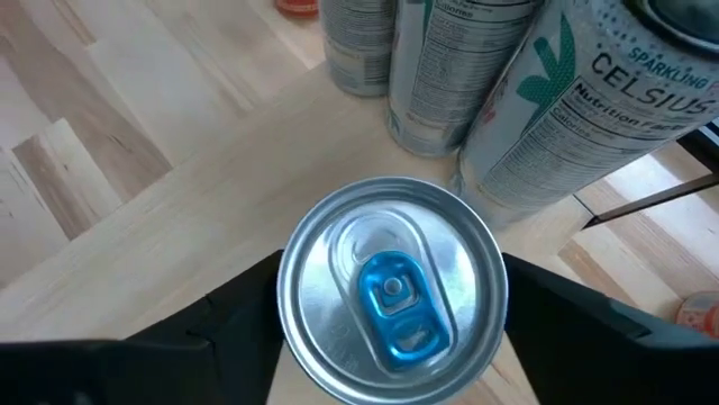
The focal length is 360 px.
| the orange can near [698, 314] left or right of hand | right |
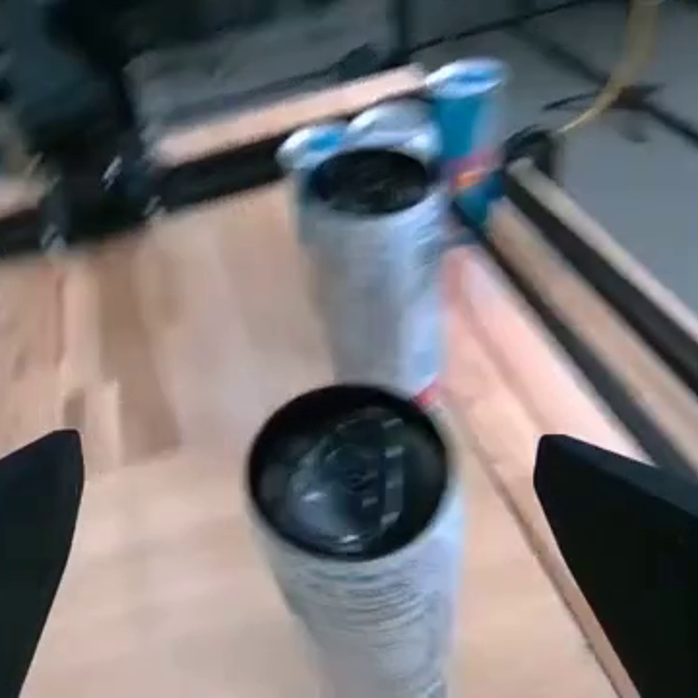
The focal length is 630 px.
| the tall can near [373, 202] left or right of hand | right |
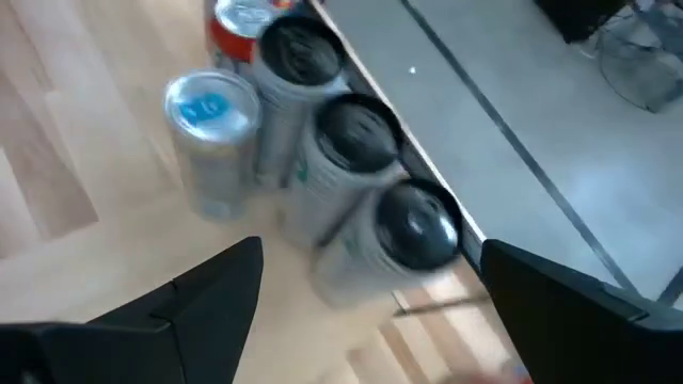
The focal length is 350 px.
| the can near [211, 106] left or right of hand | left |
